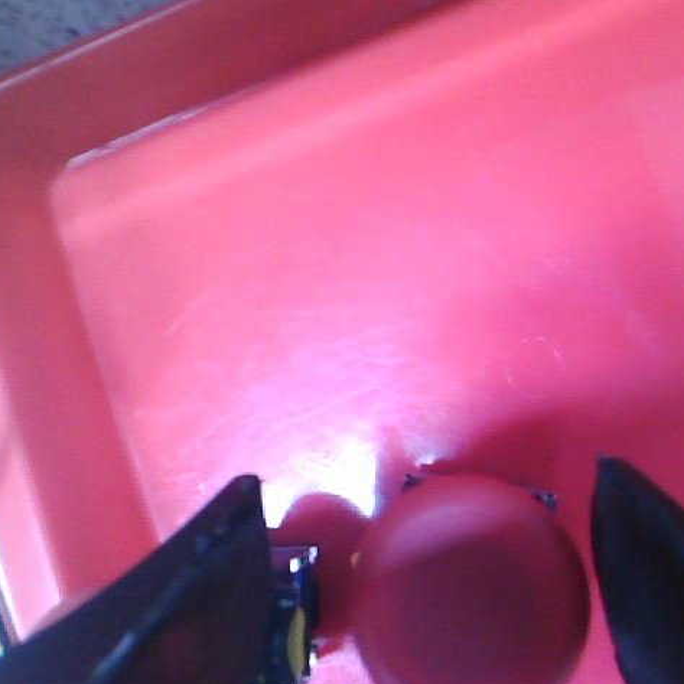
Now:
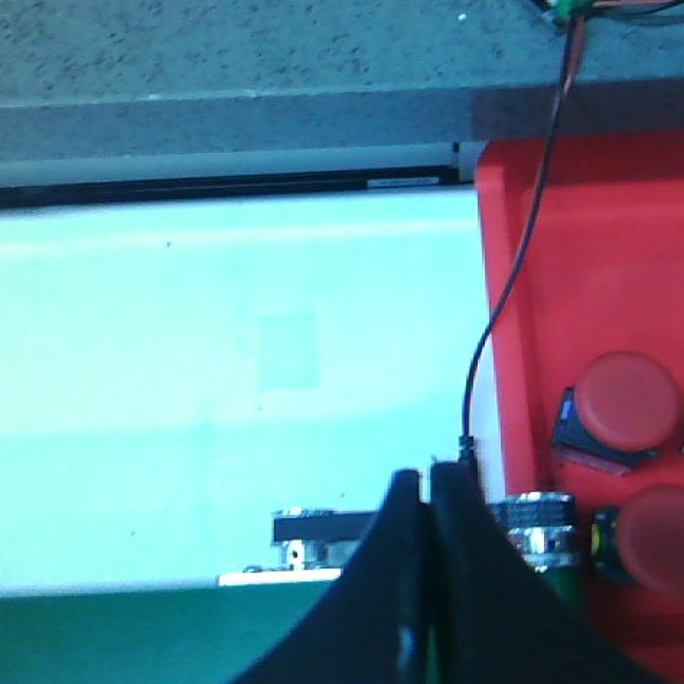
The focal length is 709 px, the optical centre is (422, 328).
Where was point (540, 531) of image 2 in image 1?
out of view
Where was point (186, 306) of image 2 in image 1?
out of view
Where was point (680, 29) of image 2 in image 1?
out of view
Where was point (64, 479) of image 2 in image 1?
out of view
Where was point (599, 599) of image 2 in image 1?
out of view
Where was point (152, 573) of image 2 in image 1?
out of view
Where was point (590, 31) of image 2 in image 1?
out of view
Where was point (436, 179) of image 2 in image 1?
out of view
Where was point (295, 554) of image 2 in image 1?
out of view
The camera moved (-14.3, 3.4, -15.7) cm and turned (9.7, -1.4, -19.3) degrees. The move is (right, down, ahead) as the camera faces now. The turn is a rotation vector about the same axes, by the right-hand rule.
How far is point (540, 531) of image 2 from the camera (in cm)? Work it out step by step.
In image 1: out of view, so can't triangulate
Estimated depth ≈ 24.9 cm
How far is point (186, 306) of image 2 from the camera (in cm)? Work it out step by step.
In image 1: out of view, so can't triangulate
Estimated depth ≈ 36.2 cm
